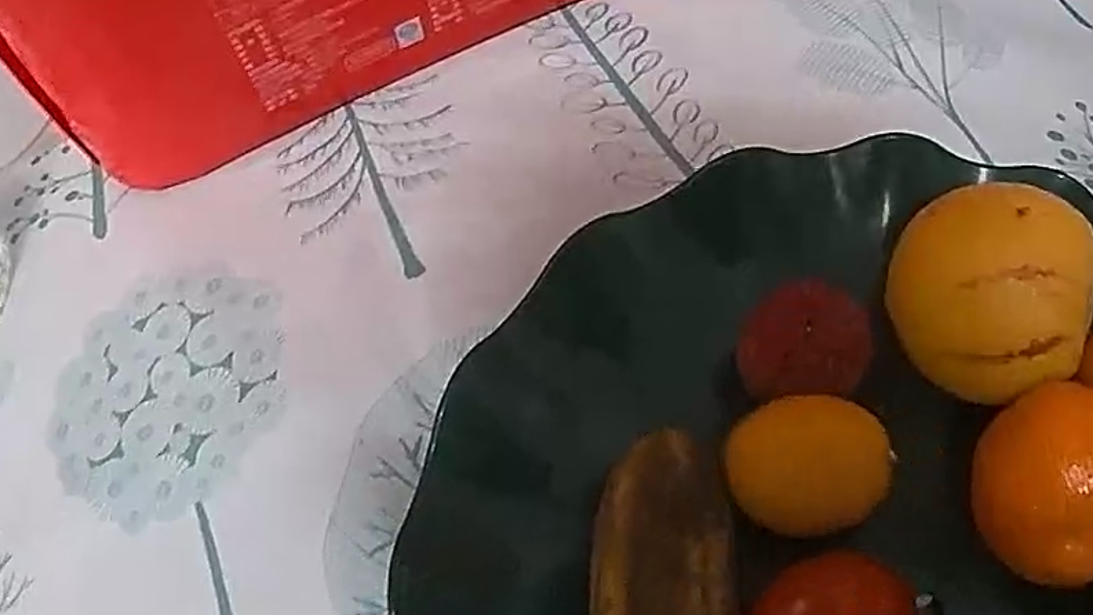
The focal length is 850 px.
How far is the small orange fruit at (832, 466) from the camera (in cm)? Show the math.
True span ≈ 3.7 cm
Opposite edges: (724, 466), (893, 466)
Span in the image = 893 − 724 = 169 px
Depth = focal length × true span ÷ span in the image = 850 × 3.7 ÷ 169 = 18.6 cm
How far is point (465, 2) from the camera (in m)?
0.245
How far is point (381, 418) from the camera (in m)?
0.217
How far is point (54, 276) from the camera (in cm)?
24.4
